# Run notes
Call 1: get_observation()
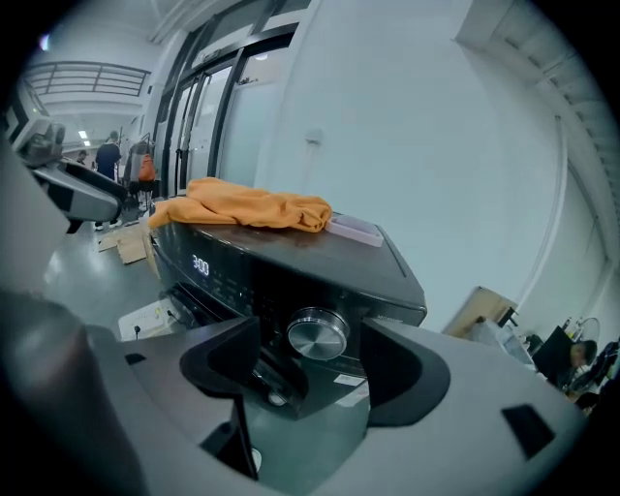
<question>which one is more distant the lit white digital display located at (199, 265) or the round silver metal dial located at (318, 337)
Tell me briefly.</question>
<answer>That would be the lit white digital display.</answer>
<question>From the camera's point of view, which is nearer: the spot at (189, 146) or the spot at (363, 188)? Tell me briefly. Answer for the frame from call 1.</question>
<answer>Going with the spot at (363, 188).</answer>
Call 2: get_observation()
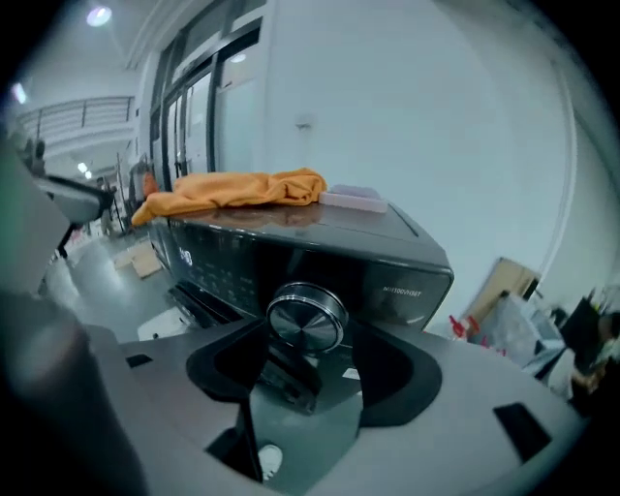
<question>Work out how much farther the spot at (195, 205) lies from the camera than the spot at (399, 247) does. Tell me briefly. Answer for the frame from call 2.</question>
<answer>About 6.4cm.</answer>
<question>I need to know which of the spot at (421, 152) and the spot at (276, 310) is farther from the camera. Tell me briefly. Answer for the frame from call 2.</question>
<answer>The spot at (421, 152) is deeper.</answer>
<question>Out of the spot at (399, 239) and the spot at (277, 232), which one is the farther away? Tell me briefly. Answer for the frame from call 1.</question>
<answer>The spot at (399, 239) is the farther one.</answer>
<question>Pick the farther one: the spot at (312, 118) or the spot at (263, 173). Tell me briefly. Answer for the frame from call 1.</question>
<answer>It would be the spot at (263, 173).</answer>
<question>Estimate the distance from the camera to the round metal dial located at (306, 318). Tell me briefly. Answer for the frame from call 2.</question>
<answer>10.1cm or so.</answer>
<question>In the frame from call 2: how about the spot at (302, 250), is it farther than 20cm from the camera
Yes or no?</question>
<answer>no</answer>
